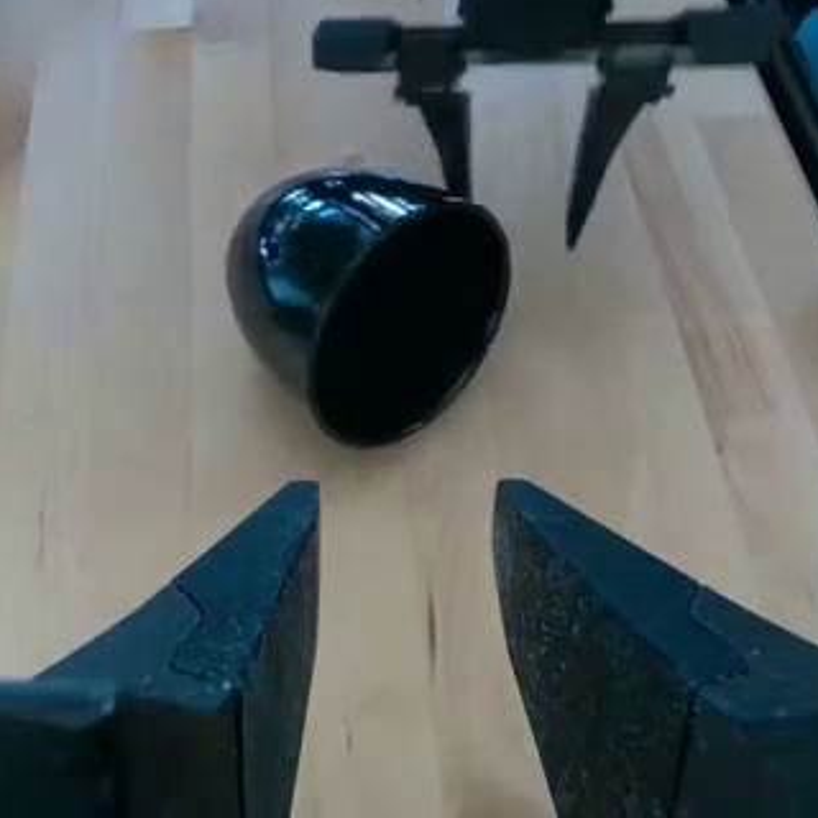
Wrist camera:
end effector to the black-inside mug axial (cm) = 19.9
